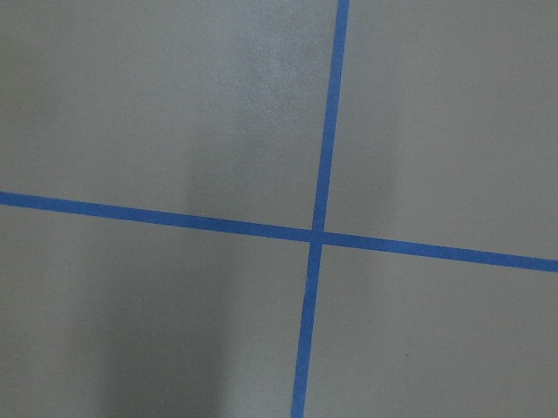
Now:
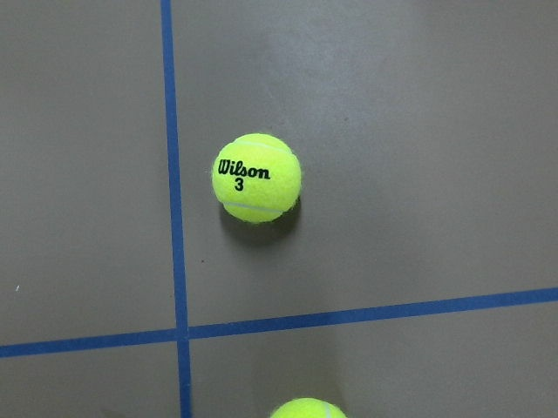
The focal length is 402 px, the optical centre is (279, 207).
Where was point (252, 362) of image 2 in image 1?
out of view
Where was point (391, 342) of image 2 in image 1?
[16, 231]
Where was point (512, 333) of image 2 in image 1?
[135, 249]
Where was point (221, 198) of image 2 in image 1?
out of view
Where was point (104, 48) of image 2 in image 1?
out of view
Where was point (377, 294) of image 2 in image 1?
[19, 183]
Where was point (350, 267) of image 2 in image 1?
[1, 150]
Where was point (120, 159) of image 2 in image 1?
out of view
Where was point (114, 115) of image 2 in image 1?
out of view
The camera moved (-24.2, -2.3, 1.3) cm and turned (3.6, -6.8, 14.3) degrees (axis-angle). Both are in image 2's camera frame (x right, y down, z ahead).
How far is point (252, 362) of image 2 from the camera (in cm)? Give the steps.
Same point in image 1: out of view, so can't triangulate
Estimated depth ≈ 32.5 cm
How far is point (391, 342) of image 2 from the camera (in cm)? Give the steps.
Same point in image 1: (16, 231)
Lens distortion: small
Corrected for the turn = (16, 231) rotated by (-3.6, 6.8, -14.3) degrees = (93, 309)
Shift in x = 93 − 391 = -298 px
Pixels from centre = 93 − 279 = -186 px
Depth = (focal length × move right − pixels from centre × move ahead) / shift = (402 × (-24.2) − (-186) × 1.3) / (-298) = (-9728.4 − (-241.8)) / (-298) = -9486.6 / (-298) = 31.8 cm
